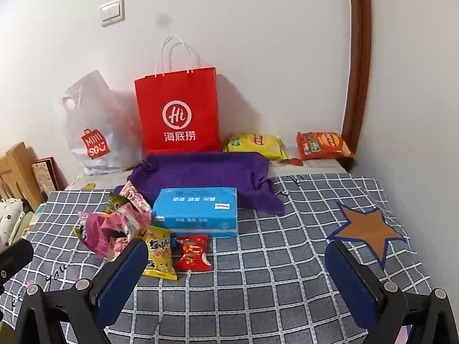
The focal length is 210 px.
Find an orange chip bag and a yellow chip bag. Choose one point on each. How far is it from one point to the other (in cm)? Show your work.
Orange chip bag: pixel (314, 145), depth ≈ 63.8 cm
Yellow chip bag: pixel (267, 145), depth ≈ 63.3 cm
Difference across the image ≈ 15.7 cm
Depth difference = 63.8 - 63.3 = 0.5 cm
Straight-line distance = sqrt(difference across the image^2 + depth difference^2) = sqrt(15.7^2 + 0.5^2) = 15.7 cm
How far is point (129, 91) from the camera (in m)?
0.582
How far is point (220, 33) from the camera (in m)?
0.506
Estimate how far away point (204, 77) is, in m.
0.484
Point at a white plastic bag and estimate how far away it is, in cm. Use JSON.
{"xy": [100, 130], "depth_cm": 49.9}
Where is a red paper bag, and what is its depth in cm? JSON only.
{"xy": [177, 104], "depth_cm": 52.8}
